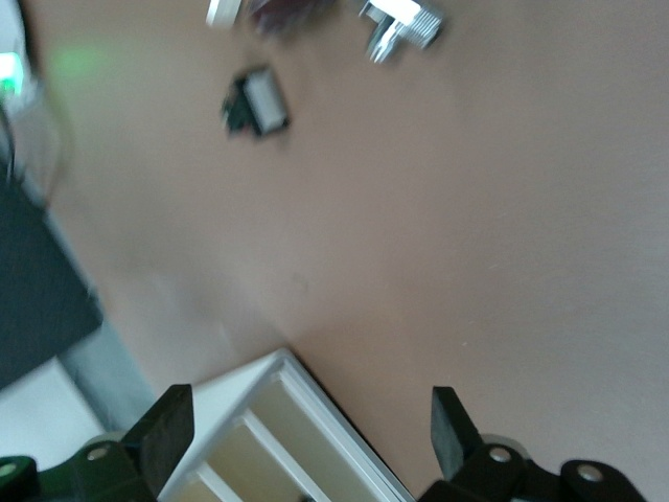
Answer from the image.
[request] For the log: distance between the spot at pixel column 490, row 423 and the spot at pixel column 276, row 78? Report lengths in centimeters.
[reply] 36.4 cm
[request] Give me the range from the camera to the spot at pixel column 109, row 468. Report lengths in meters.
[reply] 0.098 m
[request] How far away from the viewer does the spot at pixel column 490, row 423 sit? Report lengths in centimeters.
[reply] 38.5 cm
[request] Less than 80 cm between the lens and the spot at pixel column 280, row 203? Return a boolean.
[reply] True
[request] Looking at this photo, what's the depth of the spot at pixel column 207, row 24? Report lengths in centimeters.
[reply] 33.2 cm
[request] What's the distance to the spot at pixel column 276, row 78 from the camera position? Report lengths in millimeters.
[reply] 322 mm
